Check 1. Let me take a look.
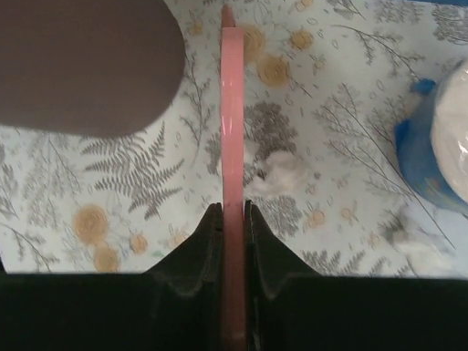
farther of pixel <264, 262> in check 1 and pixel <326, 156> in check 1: pixel <326, 156> in check 1
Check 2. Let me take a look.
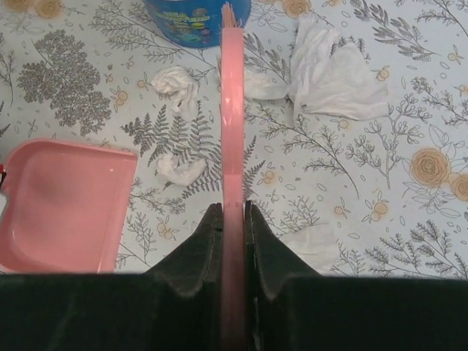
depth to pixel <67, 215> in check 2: 383mm
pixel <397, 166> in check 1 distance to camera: 308mm
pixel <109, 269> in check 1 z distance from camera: 362mm
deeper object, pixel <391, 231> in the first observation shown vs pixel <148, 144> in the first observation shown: pixel <148, 144> in the first observation shown
